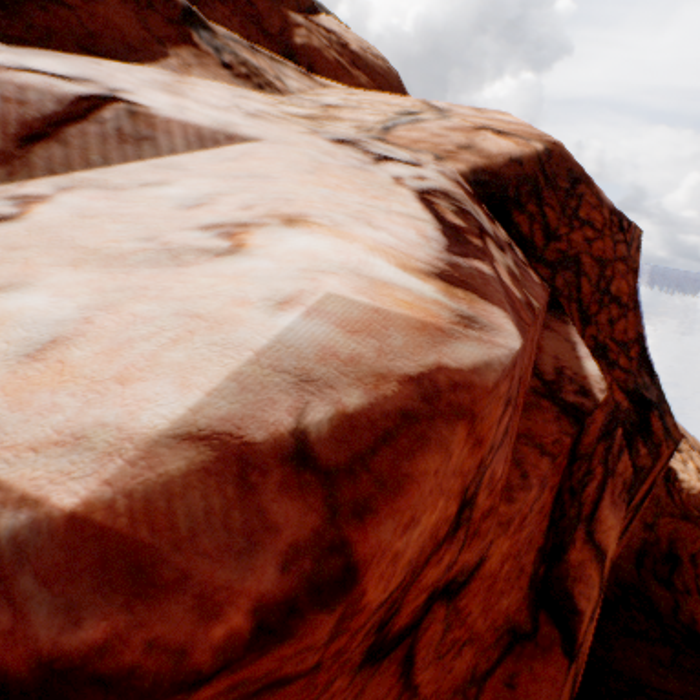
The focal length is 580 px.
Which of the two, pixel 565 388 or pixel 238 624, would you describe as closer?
pixel 238 624

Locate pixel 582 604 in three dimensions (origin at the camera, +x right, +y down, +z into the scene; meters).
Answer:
(2.68, 2.91, 6.58)

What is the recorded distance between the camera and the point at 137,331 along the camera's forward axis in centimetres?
322

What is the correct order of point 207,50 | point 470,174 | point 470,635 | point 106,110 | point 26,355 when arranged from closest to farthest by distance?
point 26,355 → point 470,635 → point 106,110 → point 470,174 → point 207,50

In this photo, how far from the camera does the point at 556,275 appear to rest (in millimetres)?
8084

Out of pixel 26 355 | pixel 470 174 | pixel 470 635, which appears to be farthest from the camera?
pixel 470 174

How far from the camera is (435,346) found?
3459mm

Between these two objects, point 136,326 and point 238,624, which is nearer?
point 238,624

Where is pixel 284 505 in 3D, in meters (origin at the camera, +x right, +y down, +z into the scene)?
(-0.28, 0.69, 2.65)

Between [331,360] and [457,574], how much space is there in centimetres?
244

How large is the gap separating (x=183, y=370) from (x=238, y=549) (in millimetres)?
921

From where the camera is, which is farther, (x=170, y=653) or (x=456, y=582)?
(x=456, y=582)

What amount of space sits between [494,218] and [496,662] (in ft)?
17.6

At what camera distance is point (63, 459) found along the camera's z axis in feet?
8.23

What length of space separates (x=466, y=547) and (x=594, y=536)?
3577mm

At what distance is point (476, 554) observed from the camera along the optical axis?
15.6 ft

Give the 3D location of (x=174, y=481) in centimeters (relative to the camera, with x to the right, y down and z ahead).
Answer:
(-72, 55, 251)

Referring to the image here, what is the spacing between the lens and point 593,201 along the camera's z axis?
9319mm

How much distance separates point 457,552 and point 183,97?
20.8 feet

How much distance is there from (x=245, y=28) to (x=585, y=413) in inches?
675

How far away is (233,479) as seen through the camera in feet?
8.55

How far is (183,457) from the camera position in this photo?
2.57 m

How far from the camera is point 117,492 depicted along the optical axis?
240cm
